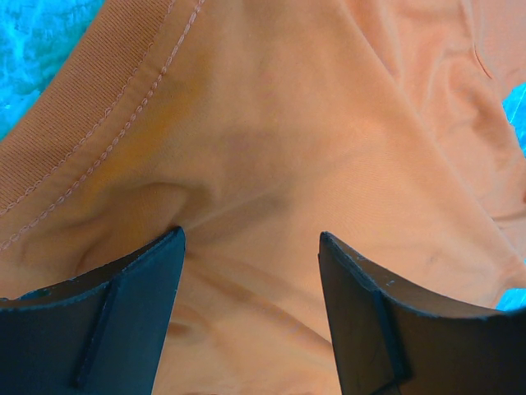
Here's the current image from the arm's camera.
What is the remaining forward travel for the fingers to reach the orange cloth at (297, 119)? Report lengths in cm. 6 centimetres.
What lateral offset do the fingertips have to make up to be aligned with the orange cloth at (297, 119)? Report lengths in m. 0.02 metres to the right.
